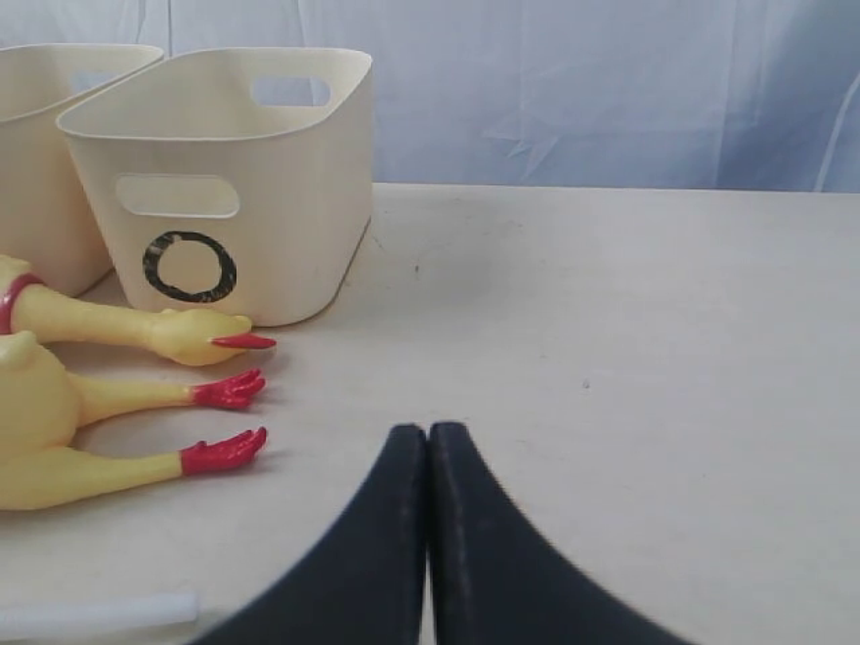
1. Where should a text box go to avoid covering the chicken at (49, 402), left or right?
Right
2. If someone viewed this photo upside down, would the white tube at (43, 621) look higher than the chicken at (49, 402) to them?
Yes
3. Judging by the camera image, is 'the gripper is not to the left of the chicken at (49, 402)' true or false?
True
